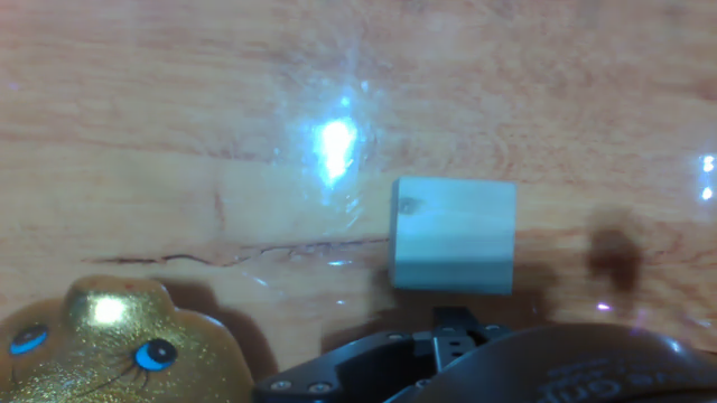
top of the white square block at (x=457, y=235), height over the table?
about 0.042 m
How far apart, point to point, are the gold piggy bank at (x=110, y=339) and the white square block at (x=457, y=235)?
about 0.141 m
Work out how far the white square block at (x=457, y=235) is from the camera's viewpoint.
about 0.221 m
